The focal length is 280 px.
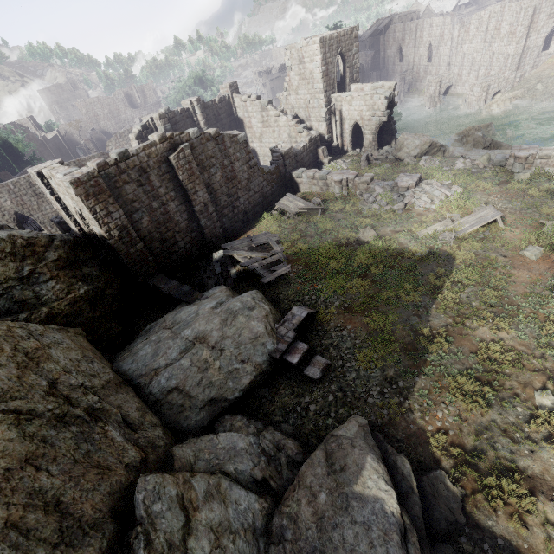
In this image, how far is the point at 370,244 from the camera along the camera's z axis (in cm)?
1499

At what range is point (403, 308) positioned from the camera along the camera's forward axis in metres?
11.3

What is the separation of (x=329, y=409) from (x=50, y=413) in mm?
7490

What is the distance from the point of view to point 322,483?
6277mm

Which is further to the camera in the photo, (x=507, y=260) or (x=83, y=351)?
(x=507, y=260)

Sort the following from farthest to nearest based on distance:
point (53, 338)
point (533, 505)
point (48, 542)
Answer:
point (53, 338) → point (533, 505) → point (48, 542)

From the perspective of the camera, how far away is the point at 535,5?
1267 inches

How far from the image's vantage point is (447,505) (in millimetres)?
6379

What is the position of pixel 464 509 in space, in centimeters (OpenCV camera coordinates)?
(432, 536, 638)

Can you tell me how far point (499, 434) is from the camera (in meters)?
7.28

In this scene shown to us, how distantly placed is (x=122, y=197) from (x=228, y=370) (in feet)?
33.6

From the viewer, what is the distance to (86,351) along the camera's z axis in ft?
31.7

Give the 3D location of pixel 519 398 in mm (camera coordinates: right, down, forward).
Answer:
(6828, 3420, 7789)

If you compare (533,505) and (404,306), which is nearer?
(533,505)

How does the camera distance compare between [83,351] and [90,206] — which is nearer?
[83,351]

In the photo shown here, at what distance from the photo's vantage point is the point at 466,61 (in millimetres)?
40719

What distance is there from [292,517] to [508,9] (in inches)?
2140

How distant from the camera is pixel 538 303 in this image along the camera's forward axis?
32.4 ft

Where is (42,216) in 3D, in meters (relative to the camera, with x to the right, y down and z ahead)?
(-25.77, -6.62, 30.48)

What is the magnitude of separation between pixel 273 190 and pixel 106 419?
19.2 meters

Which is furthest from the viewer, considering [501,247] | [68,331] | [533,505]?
[501,247]

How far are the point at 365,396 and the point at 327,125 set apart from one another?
27.8 meters

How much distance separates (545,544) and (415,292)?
7707 mm
